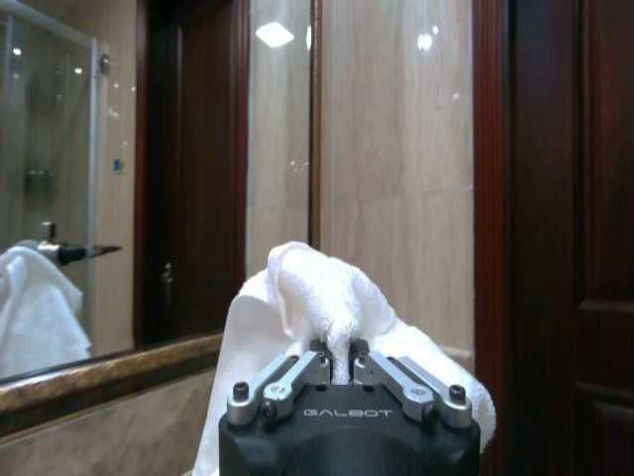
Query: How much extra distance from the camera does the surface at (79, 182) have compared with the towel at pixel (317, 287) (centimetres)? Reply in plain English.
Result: Estimated 164.6 cm.
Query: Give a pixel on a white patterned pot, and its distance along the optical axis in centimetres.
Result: There isn't a white patterned pot in this view.
